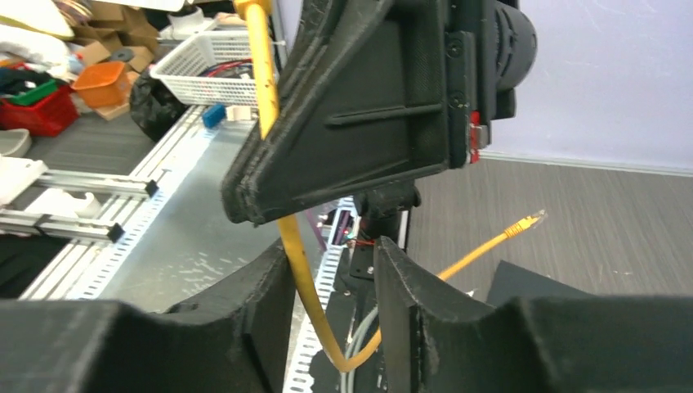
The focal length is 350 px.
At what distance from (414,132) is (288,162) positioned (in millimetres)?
59

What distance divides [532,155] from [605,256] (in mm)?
261

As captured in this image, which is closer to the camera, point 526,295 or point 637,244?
point 526,295

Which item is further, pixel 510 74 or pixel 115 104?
pixel 115 104

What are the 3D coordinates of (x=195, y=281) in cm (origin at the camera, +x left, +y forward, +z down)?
(23.4, 56.3, 12.8)

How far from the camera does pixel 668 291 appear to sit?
1.667ft

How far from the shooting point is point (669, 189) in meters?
0.642

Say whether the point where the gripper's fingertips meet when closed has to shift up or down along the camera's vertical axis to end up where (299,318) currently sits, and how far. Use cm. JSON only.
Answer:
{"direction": "down", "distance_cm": 15.1}

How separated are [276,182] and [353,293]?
1.504ft

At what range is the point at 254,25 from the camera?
9.9cm

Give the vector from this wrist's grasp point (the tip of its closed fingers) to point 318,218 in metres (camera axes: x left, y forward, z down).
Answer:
(0.040, 0.492, 0.013)

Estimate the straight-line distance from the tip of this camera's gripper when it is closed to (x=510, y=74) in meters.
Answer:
0.130

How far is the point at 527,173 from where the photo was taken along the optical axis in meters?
0.690

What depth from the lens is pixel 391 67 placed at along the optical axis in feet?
0.412

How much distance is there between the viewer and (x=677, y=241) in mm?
564

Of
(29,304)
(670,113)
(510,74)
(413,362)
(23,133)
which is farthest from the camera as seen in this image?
(23,133)

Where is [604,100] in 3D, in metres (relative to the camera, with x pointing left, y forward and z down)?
(-0.500, 0.667, -0.192)

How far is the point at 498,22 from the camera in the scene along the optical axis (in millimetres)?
159

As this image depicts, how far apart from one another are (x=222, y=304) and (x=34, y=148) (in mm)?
2959

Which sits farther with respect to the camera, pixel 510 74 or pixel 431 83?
pixel 510 74

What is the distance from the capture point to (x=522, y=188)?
663 millimetres

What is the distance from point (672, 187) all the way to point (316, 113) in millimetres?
819

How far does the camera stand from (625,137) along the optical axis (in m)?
0.708

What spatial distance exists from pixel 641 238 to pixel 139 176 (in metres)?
0.919

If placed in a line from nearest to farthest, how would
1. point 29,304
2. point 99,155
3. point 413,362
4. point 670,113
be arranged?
point 29,304, point 413,362, point 670,113, point 99,155

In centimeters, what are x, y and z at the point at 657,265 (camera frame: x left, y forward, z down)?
(-48.4, 53.7, 9.9)

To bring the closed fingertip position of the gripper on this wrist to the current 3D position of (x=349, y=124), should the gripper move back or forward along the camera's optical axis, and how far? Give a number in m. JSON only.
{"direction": "back", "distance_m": 0.036}
